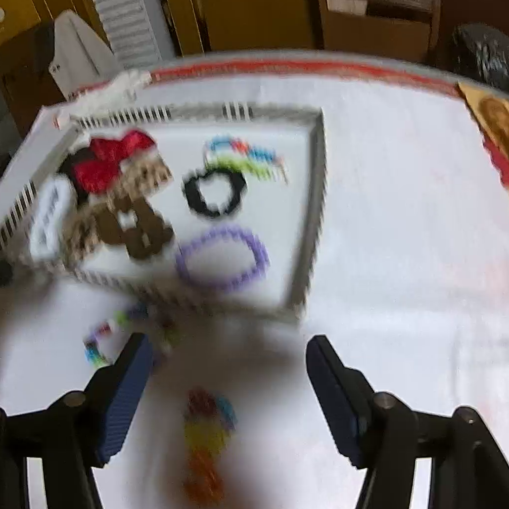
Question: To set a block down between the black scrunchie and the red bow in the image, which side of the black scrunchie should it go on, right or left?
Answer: left

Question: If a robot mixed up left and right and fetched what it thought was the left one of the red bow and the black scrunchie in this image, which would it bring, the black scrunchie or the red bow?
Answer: the black scrunchie

